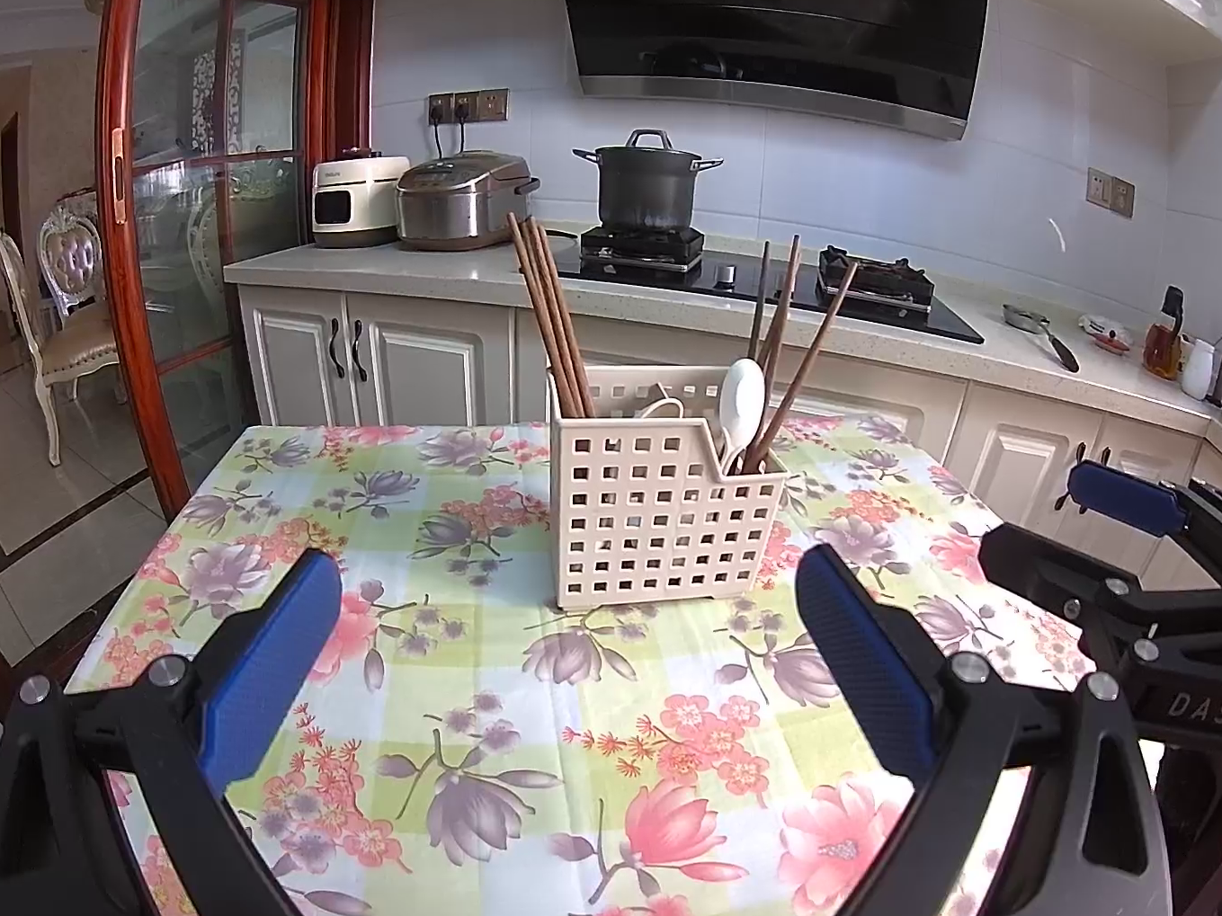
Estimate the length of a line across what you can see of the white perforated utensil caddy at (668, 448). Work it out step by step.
True span ≈ 15.9 cm
Opposite edges: (667, 366), (670, 599)
Span in the image = sqrt((670 - 667)^2 + (599 - 366)^2) = 233 px
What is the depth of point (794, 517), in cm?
46.1
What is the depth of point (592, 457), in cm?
30.4
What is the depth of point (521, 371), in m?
0.949
